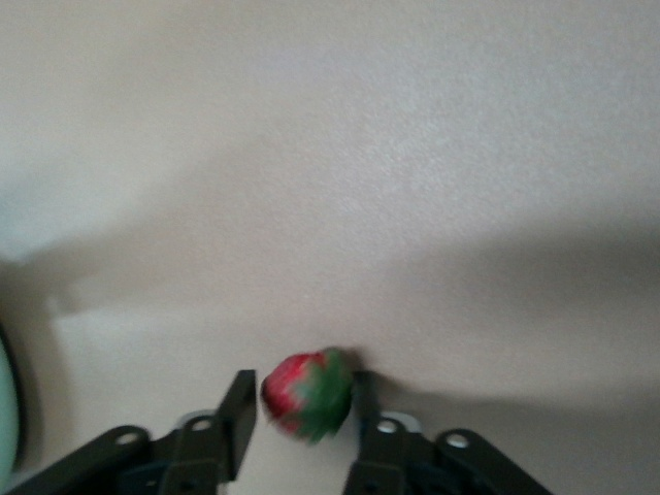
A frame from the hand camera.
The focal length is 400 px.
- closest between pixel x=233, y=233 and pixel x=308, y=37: Pixel x=308, y=37
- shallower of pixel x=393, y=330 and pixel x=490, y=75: Pixel x=490, y=75
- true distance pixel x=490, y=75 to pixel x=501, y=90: 0.2 in
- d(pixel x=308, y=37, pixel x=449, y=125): 2.5 in
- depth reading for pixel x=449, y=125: 5.2 in
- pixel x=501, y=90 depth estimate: 4.9 in
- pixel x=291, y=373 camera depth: 5.5 in
